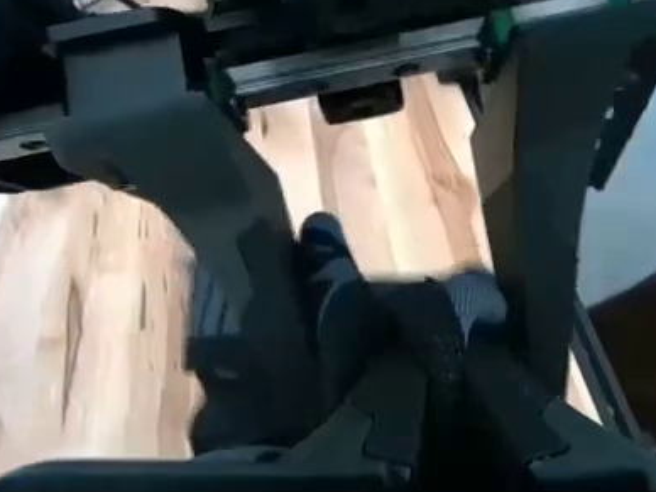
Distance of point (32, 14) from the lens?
0.10 m
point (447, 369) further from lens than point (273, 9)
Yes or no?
no
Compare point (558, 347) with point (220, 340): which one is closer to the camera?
point (558, 347)
